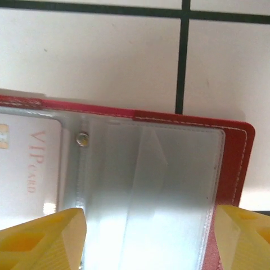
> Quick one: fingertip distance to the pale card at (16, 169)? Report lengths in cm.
7 cm
